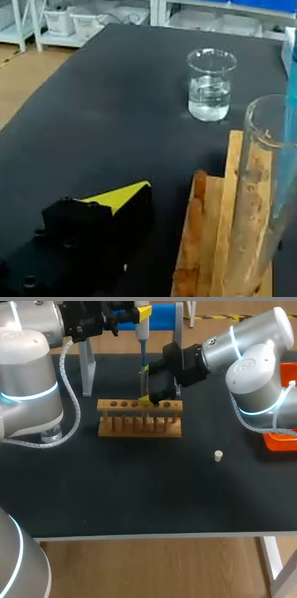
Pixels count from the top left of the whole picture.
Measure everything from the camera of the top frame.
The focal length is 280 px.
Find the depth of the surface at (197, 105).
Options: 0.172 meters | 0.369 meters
0.369 meters
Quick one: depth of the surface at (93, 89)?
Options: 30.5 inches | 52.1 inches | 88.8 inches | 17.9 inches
17.9 inches
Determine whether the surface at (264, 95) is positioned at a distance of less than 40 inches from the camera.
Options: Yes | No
Yes
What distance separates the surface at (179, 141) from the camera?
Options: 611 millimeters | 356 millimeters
356 millimeters
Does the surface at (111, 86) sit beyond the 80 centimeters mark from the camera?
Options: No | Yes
No
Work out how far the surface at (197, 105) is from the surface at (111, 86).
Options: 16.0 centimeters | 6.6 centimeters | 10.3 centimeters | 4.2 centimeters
16.0 centimeters
